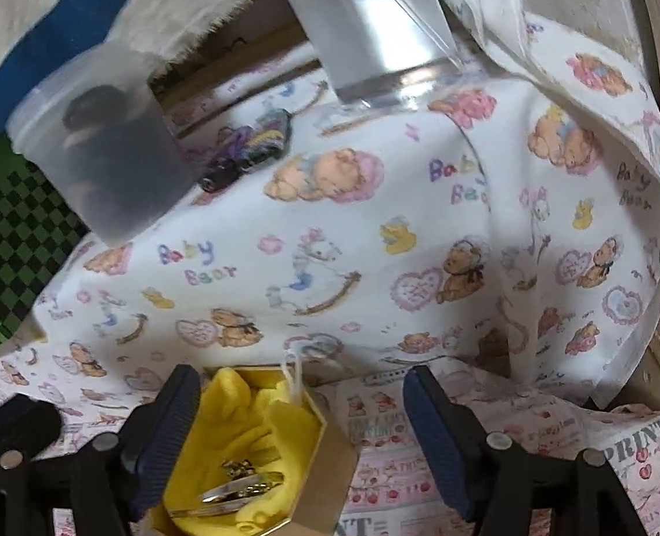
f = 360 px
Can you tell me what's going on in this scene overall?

A gripper with two dark padded fingers is positioned around an open box that has a soft cloth and a shiny metallic item inside. Behind it is a white fabric printed with teddy bears, ducks, rocking horses and hearts. A cloudy plastic tub, a shiny silvery container and a small dark toy-like object sit further back.

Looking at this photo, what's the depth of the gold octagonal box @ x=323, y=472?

That's 0.143 m.

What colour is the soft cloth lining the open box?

Yellow

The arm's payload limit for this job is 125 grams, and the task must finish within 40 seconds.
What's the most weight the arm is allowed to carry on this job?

The arm may carry up to 125 grams.

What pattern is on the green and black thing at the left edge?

Checkered

